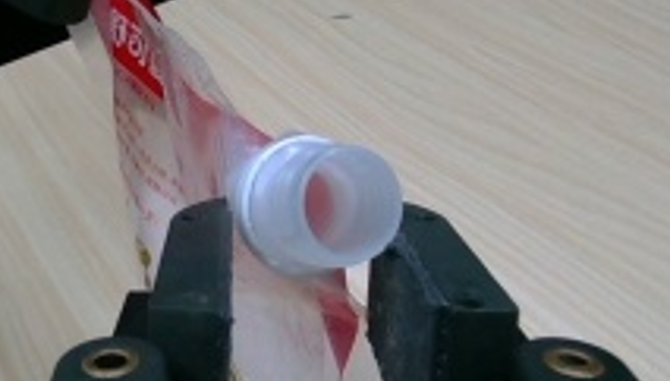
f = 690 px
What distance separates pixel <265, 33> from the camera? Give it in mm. 496 millimeters
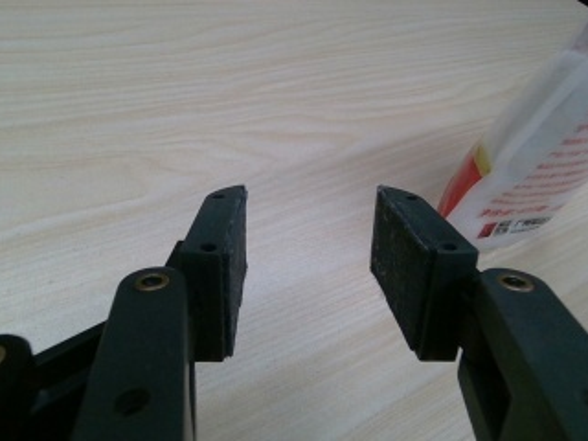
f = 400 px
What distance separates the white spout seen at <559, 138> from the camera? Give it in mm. 134 millimeters
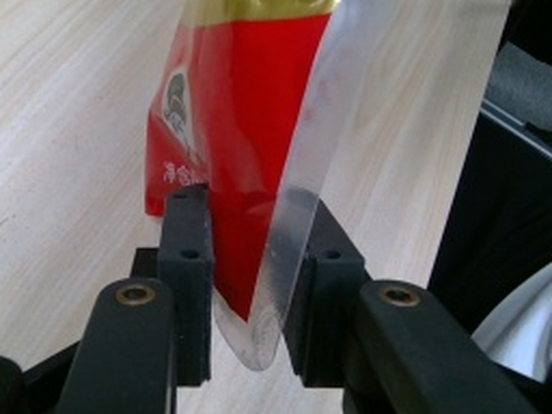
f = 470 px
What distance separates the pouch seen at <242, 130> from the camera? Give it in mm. 85 millimeters
